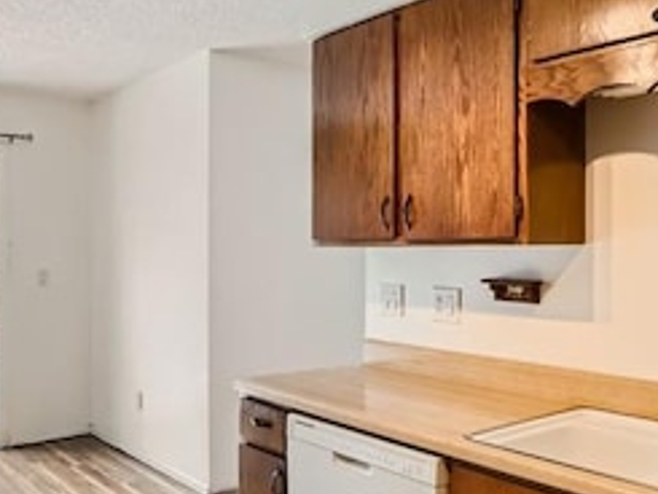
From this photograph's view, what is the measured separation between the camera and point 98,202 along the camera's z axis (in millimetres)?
5187

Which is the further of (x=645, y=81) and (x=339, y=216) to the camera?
(x=339, y=216)

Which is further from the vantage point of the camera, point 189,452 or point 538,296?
point 189,452

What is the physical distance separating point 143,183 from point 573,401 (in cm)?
326

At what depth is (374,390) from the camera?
7.70ft

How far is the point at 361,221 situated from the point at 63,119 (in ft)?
11.2

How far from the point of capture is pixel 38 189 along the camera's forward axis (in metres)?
5.01

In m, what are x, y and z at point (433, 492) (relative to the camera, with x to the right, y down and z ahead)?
(0.25, 0.61, 1.79)

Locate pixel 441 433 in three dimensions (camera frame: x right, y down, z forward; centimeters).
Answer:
(27, 47, 181)

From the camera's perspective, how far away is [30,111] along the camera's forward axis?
196 inches

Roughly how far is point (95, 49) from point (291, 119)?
120 cm

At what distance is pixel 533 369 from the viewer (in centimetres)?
229

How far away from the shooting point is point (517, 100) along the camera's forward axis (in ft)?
6.77

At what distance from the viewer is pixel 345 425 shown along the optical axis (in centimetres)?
204

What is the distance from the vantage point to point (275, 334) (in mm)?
4335

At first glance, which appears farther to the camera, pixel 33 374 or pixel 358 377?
pixel 33 374

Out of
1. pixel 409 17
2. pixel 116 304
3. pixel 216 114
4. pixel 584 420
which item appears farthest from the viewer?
pixel 116 304

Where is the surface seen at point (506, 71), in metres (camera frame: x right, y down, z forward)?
(0.49, -0.49, 2.08)

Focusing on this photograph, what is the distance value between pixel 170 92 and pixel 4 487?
2521 millimetres

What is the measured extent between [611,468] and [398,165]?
110cm

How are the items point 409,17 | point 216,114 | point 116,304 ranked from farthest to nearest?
point 116,304 → point 216,114 → point 409,17

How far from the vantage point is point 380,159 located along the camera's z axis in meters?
2.47

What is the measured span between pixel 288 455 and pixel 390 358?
25.7 inches
